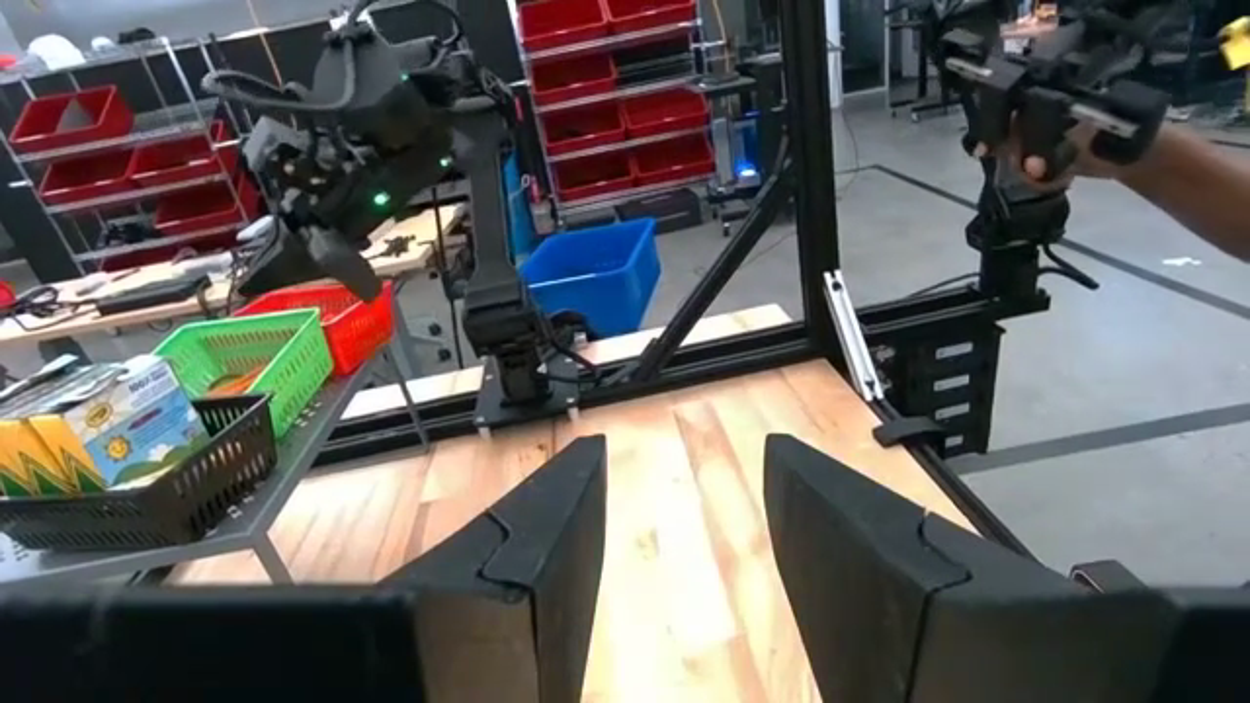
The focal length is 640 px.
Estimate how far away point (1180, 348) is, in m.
2.07
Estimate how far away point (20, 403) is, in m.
0.38
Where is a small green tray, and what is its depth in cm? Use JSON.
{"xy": [219, 348], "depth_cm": 58.8}
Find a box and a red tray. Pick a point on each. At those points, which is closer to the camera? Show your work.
Box: at (102, 426), depth ≈ 37.0 cm
Red tray: at (36, 137), depth ≈ 394.0 cm
Compare the depths: 37.0 < 394.0
Answer: box
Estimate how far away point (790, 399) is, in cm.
69.4
